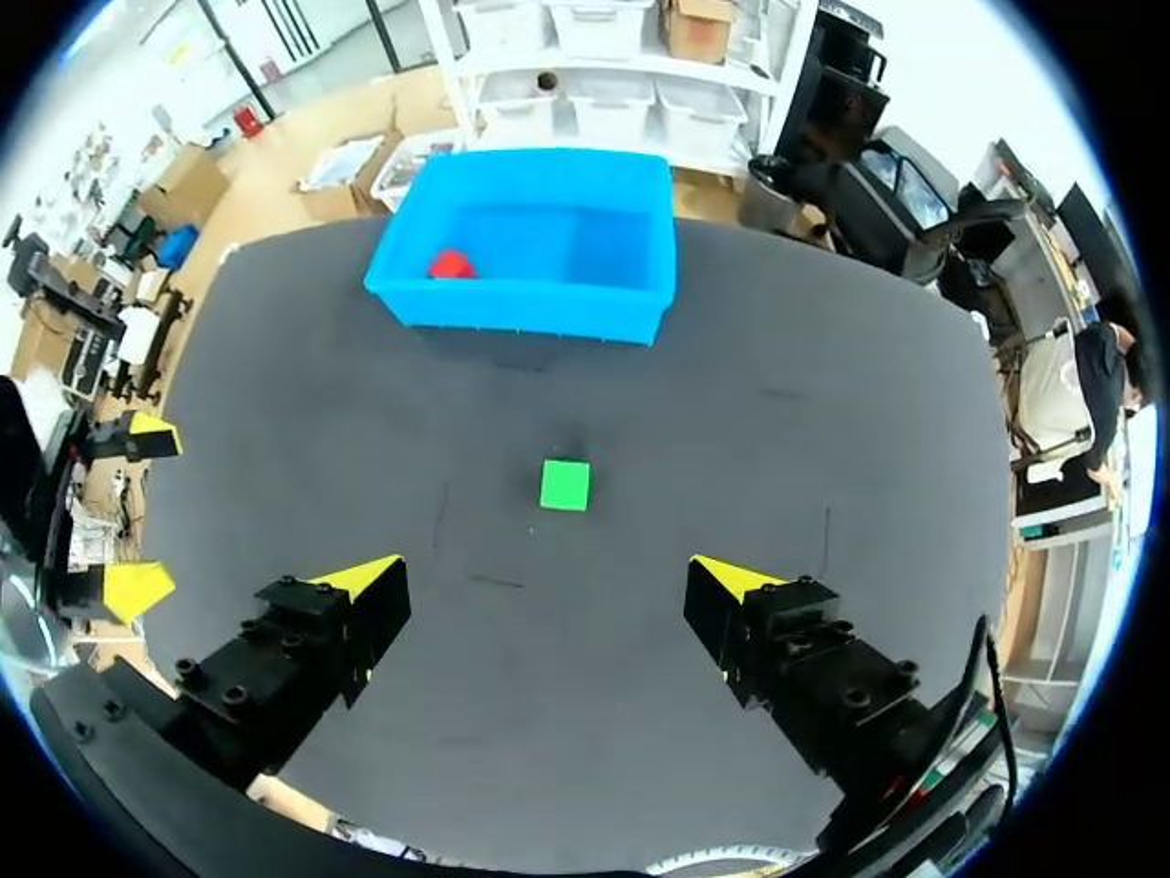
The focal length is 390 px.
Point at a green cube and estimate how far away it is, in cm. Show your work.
Location: (563, 483)
Edge pixels: (539, 483), (590, 487)
Span in pixels = sqrt((590 - 539)^2 + (487 - 483)^2) = 51 px
Actual span ≈ 3.2 cm
Depth = focal length * actual span / span in pixels = 390 * 3.2 / 51 = 24.5 cm
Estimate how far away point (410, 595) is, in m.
0.253
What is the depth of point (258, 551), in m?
0.265
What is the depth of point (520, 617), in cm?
24.5
